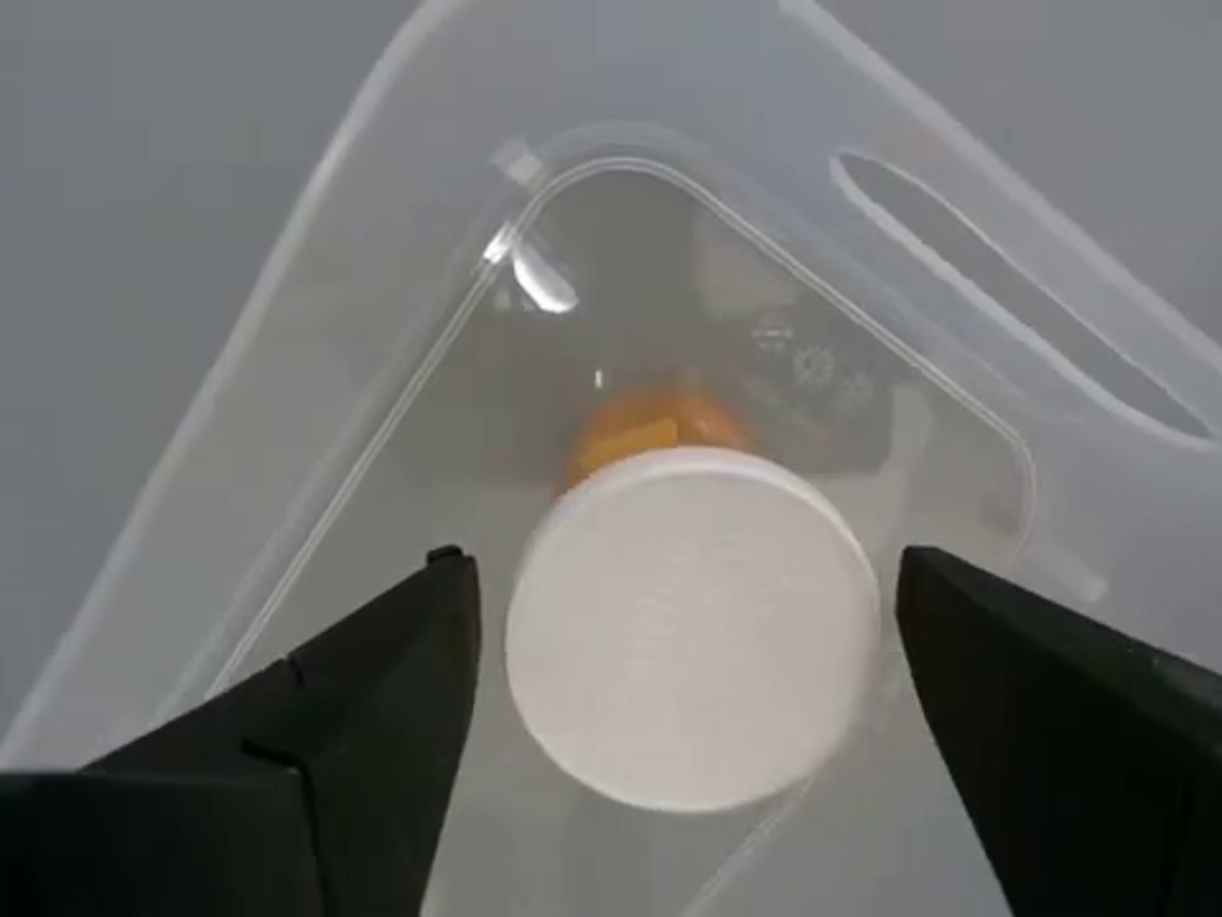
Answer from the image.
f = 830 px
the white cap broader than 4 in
No.
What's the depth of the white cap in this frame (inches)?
3.8 in.
